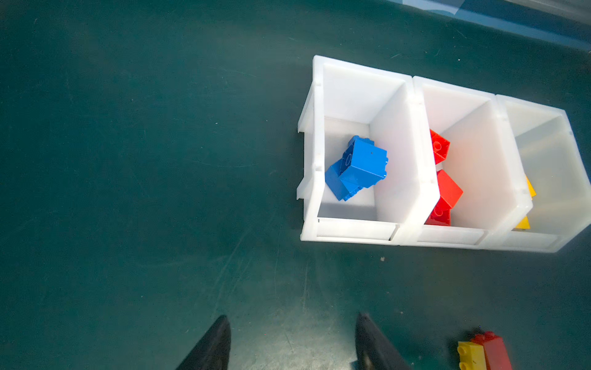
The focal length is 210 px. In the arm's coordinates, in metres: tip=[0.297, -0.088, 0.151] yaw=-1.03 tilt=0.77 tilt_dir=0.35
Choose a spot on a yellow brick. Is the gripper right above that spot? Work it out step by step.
Yellow brick: at (471, 351)
Where the gripper would land: (265, 284)
Gap right in the picture ≈ 0.242 m
Gap up in the picture ≈ -0.073 m
Picture right, in the arm's axes = (cos(yaw), sin(yaw)) = (cos(-1.03), sin(-1.03)) = (0.515, -0.857)
Picture up, in the arm's axes = (-sin(yaw), cos(yaw)) = (0.857, 0.515)
Move = gap right · picture right + gap up · picture up = 0.242 · (0.515, -0.857) + (-0.073) · (0.857, 0.515) = (0.062, -0.245) m
Goal = tip + move = (0.297, -0.088) + (0.062, -0.245) = (0.359, -0.333) m
Distance to move = √(0.062² + (-0.245)²) = 0.253 m
Lined up (within 0.02 m)? 0.253 ≥ 0.02, so no
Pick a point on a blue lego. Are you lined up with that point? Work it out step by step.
Blue lego: at (355, 172)
Where the gripper would land: (265, 284)
Gap right in the picture ≈ 0.089 m
Gap up in the picture ≈ 0.107 m
Picture right, in the arm's axes = (cos(yaw), sin(yaw)) = (cos(-1.03), sin(-1.03)) = (0.515, -0.857)
Picture up, in the arm's axes = (-sin(yaw), cos(yaw)) = (0.857, 0.515)
Move = gap right · picture right + gap up · picture up = 0.089 · (0.515, -0.857) + 0.107 · (0.857, 0.515) = (0.138, -0.021) m
Goal = tip + move = (0.297, -0.088) + (0.138, -0.021) = (0.435, -0.109) m
Distance to move = √(0.138² + (-0.021)²) = 0.140 m
Lined up (within 0.02 m)? 0.140 ≥ 0.02, so no
